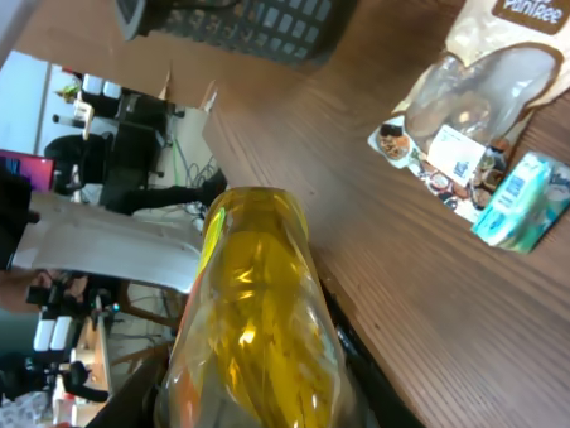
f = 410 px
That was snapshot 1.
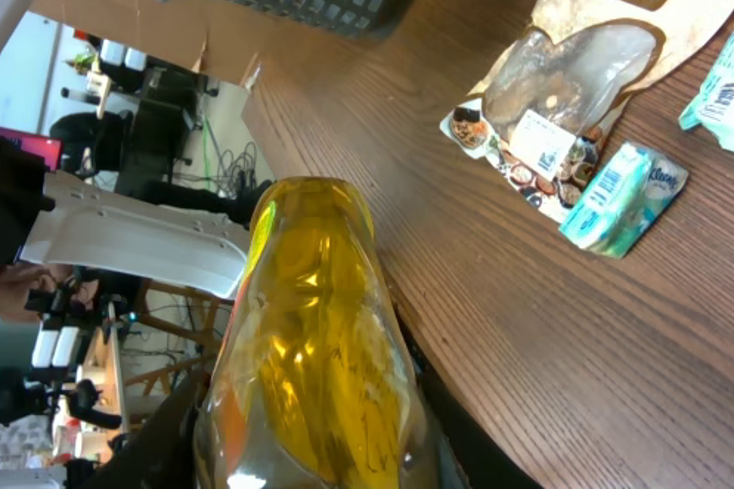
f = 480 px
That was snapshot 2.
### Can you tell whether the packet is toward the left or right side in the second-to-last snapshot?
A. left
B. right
B

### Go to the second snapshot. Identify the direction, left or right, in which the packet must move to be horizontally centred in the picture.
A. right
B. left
B

